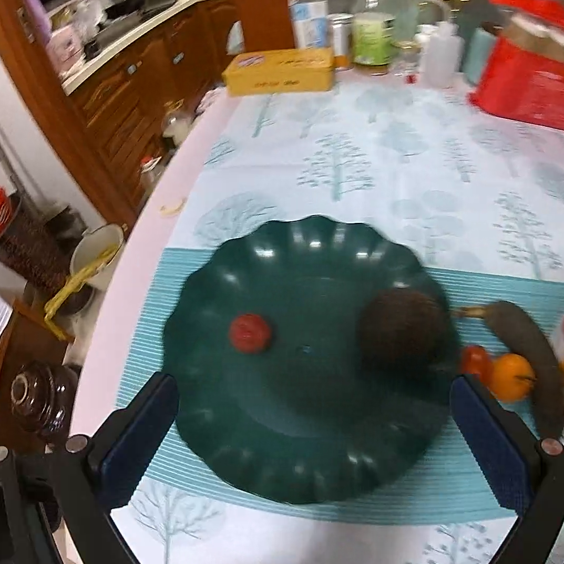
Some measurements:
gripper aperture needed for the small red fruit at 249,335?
It measures about 3.3 centimetres.
